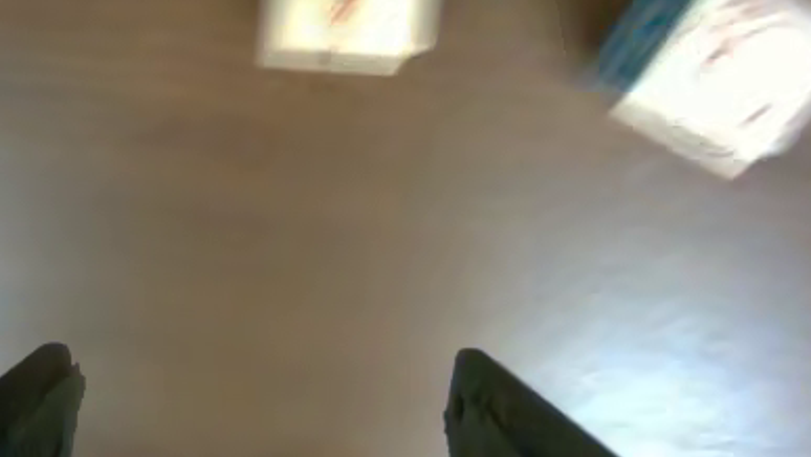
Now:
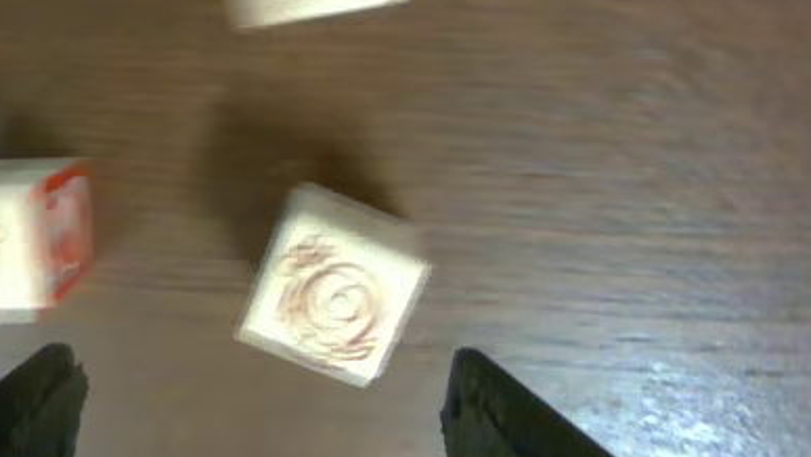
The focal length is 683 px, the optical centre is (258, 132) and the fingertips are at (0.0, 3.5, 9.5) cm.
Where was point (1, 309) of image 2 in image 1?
[365, 54]
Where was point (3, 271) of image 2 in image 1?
[379, 10]
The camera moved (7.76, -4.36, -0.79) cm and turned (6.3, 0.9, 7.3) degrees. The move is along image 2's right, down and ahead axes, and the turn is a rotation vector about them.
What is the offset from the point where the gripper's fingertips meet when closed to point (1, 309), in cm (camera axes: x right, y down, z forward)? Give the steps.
In image 1: (365, 54)
Lens distortion: small
With the camera's turn undone = (365, 54) rotated by (-6.3, -0.9, -7.3) degrees = (347, 117)
Disparity in x = 347 − 1 = 346 px
Pixels from centre = 347 − 258 = 89 px
Depth = (focal length × move right − pixels from centre × move ahead) ÷ disparity = (683 × 7.76 − 89 × (-0.79)) ÷ 346 = (5300.08 − (-70.31)) ÷ 346 = 5370.39 ÷ 346 = 15.5 cm
Right of the camera = (x − centre x) × depth ÷ focal length = (1 − 258) × 15.5 ÷ 683 = -5.8 cm
Down from the camera = (y − centre y) × depth ÷ focal length = (309 − 132) × 15.5 ÷ 683 = 4.0 cm
Offset = (right, down, depth) − fingertips = (-5.8, 4.0, 15.5) − (0.0, 3.5, 9.5) = (-5.8, 0.5, 6.0) cm
Is that point where the fingertips would close? no
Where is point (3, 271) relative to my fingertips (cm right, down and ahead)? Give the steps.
In image 1: (379, 10)
Lens distortion: small
With the camera's turn undone = (379, 10) rotated by (-6.3, -0.9, -7.3) degrees = (355, 73)
Disparity in x = 355 − 3 = 352 px
Pixels from centre = 355 − 258 = 97 px
Depth = (focal length × move right − pixels from centre × move ahead) ÷ disparity = (683 × 7.76 − 97 × (-0.79)) ÷ 352 = (5300.08 − (-76.63)) ÷ 352 = 5376.71 ÷ 352 = 15.3 cm
Right of the camera = (x − centre x) × depth ÷ focal length = (3 − 258) × 15.3 ÷ 683 = -5.7 cm
Down from the camera = (y − centre y) × depth ÷ focal length = (271 − 132) × 15.3 ÷ 683 = 3.1 cm
Offset = (right, down, depth) − fingertips = (-5.7, 3.1, 15.3) − (0.0, 3.5, 9.5) = (-5.7, -0.4, 5.8) cm
Is that point where the fingertips would close? no
